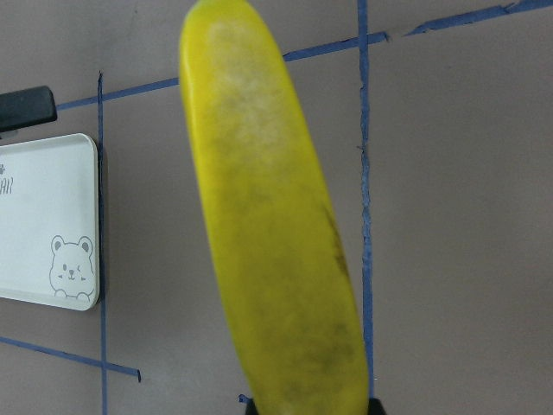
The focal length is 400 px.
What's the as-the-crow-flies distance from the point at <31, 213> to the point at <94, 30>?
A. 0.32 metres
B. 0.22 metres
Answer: A
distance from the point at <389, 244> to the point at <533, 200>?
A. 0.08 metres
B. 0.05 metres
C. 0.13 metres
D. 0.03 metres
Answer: C
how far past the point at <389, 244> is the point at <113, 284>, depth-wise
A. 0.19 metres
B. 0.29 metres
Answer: A
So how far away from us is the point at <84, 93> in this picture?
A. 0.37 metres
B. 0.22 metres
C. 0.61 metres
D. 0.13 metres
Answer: C
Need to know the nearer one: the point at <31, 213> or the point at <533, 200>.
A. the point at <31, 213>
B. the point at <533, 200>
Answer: B
